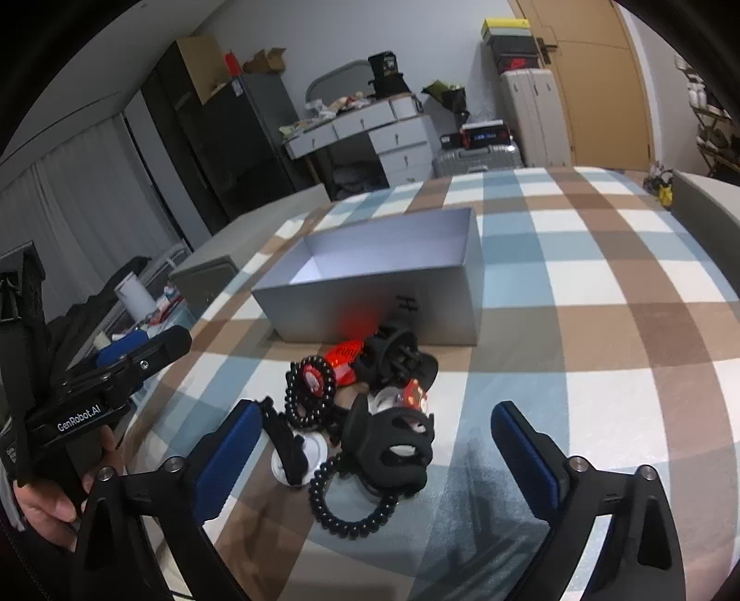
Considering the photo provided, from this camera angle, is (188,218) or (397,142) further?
(188,218)

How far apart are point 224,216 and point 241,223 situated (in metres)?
2.049

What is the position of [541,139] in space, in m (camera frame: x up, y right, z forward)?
(0.979, 0.880, 1.116)

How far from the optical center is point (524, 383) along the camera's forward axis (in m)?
0.152

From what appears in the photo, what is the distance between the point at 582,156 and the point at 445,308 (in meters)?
2.241

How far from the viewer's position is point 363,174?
6.092ft

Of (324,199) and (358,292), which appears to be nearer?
(358,292)

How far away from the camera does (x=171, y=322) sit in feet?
2.487

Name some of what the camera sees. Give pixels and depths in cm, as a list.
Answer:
- checkered bench (601, 287): 17.8 cm
- grey box (379, 273): 17.3 cm

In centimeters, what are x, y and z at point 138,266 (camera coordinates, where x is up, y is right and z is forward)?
(45.7, -197.8, 171.0)

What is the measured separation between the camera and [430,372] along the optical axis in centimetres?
17.3

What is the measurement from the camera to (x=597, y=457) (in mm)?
100

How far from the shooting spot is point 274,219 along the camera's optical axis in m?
0.567

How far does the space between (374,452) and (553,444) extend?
0.078 m

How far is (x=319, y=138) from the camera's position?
1.558 meters

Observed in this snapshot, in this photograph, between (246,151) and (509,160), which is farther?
(246,151)

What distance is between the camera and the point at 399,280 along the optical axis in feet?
0.562

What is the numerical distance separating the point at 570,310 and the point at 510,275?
67mm
